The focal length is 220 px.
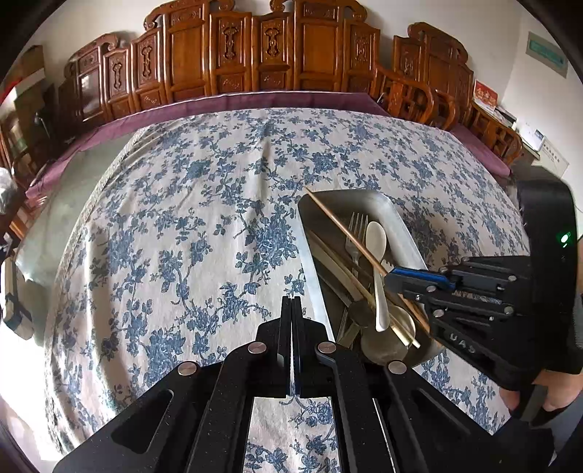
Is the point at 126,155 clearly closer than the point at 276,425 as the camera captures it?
No

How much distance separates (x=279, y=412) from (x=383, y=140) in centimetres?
56.1

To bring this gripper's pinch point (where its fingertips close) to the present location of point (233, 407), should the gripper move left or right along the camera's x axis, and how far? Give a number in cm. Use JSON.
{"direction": "left", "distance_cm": 1.6}

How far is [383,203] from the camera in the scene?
0.27 metres

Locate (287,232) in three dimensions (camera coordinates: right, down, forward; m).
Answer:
(-0.005, -0.020, 0.291)

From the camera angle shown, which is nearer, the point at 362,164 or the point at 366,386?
the point at 366,386

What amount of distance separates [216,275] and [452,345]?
238 millimetres

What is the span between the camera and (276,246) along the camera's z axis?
27.7 centimetres

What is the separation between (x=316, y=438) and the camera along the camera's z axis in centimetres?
15.4

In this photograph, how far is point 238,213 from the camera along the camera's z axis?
304 mm

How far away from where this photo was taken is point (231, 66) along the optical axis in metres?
0.85

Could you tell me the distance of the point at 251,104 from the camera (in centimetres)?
82.2

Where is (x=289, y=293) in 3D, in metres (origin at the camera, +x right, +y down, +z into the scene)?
(-0.002, 0.050, 0.243)

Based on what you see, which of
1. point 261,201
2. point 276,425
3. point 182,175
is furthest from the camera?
point 182,175

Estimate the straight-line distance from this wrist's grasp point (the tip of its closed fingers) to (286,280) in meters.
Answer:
0.12

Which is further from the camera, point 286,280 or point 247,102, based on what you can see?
point 247,102

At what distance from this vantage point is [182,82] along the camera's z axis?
861 millimetres

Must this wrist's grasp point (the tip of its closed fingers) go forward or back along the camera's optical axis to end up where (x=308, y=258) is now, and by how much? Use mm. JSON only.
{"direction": "forward", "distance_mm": 90}

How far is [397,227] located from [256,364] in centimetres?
23.6

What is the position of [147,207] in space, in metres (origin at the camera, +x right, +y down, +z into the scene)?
(-0.235, -0.066, 0.308)

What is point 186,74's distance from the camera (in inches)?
32.87

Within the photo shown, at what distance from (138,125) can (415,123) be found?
1168 millimetres

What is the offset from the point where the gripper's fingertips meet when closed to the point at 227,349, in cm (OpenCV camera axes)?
(-6.4, 6.8, 7.2)

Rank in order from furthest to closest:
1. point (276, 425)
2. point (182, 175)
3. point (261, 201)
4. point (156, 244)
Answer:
1. point (182, 175)
2. point (261, 201)
3. point (156, 244)
4. point (276, 425)

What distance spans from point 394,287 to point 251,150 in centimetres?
35.6

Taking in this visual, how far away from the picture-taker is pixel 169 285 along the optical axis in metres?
0.24

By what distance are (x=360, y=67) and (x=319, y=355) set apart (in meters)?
1.38
